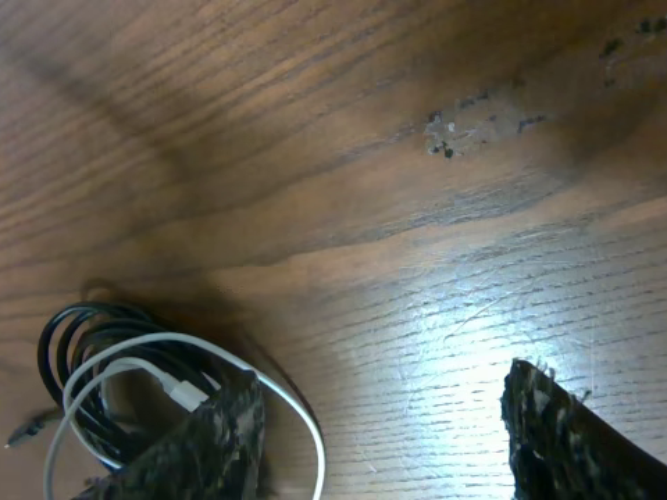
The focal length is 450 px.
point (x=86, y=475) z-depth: 29 centimeters.
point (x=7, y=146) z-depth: 24 centimeters.
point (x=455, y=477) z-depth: 18 centimeters.
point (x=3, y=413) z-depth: 31 centimeters.
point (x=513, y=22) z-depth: 13 centimeters.
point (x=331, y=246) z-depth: 17 centimeters.
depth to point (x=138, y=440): 25 centimeters.
